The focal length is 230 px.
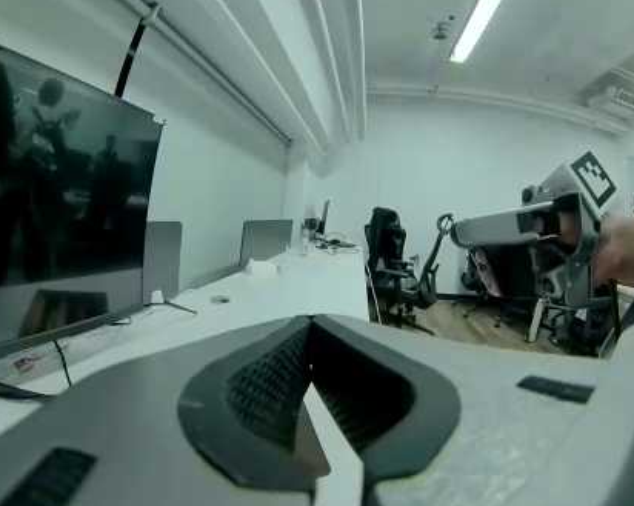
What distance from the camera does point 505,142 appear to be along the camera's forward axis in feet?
8.332

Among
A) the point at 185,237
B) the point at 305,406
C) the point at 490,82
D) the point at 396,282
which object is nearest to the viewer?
the point at 305,406

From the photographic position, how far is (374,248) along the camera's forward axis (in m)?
2.553

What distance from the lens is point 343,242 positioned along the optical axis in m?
2.515

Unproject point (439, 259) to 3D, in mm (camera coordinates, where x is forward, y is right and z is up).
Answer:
(2961, 1626, -126)

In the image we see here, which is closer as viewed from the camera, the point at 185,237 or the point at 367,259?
the point at 185,237

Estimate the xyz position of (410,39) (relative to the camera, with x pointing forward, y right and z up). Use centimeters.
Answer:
(194.8, 118.6, 249.2)

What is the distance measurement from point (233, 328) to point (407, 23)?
318.1 centimetres

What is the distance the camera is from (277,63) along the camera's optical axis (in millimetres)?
1134

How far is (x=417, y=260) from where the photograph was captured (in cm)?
210.9

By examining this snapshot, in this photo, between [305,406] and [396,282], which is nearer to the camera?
[305,406]

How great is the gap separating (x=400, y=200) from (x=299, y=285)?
91.81 inches

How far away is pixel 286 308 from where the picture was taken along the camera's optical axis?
2.579ft

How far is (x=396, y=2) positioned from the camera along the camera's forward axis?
4.693 feet

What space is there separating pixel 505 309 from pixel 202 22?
3.803m

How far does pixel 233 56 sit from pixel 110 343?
124.0cm

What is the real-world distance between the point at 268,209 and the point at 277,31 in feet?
4.563

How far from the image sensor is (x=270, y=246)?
140.5cm

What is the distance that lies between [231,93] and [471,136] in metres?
3.134

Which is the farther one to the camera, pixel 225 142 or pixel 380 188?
pixel 380 188

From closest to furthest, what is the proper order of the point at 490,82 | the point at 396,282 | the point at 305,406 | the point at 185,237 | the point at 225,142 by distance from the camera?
the point at 305,406
the point at 185,237
the point at 225,142
the point at 396,282
the point at 490,82

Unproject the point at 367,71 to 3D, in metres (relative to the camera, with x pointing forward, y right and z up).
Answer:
(2.669, 0.771, 2.580)

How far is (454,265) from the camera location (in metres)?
2.935
